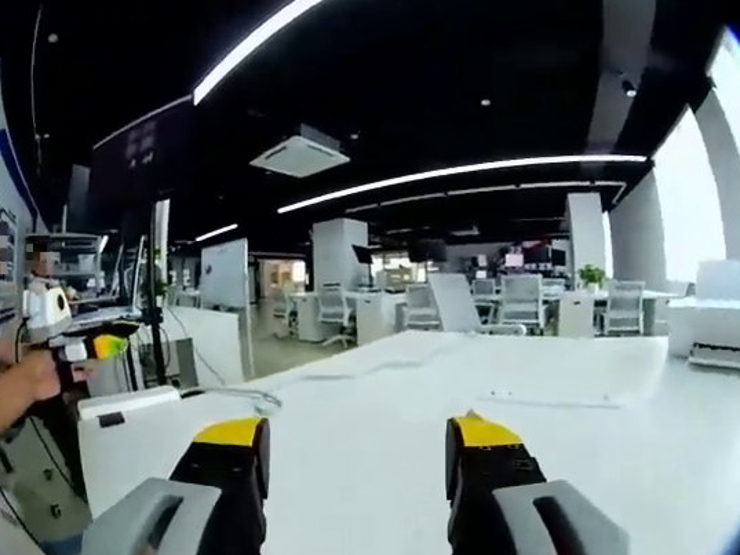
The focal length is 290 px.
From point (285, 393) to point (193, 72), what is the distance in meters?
2.66

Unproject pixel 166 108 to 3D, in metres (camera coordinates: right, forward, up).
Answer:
(-0.681, 0.680, 0.590)

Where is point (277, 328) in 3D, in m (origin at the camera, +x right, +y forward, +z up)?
(-1.605, 4.834, -0.884)

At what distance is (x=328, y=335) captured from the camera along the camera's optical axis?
14.156 ft

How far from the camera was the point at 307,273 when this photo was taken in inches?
207.73

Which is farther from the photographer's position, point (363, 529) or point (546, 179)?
point (546, 179)

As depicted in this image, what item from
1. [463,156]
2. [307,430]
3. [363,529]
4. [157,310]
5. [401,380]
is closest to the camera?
[363,529]

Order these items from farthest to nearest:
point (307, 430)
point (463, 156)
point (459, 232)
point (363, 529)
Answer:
point (459, 232) → point (463, 156) → point (307, 430) → point (363, 529)

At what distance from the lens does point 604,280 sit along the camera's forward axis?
261.2cm

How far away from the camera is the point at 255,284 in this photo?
15.507ft

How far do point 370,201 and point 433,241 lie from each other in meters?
1.39

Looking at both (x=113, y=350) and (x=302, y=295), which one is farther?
(x=302, y=295)

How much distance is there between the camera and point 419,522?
0.623ft

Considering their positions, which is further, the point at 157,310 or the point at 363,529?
the point at 157,310

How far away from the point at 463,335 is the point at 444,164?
11.690 ft

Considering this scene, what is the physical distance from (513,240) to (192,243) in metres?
5.93

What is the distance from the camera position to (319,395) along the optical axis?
0.52 m

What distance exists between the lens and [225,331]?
1.89 metres

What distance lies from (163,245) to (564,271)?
638.9 cm

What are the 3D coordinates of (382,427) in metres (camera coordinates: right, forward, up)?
(0.020, 0.393, -0.224)

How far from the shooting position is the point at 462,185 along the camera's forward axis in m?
4.62

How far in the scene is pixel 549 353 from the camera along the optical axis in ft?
2.34

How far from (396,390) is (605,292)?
3.24 metres
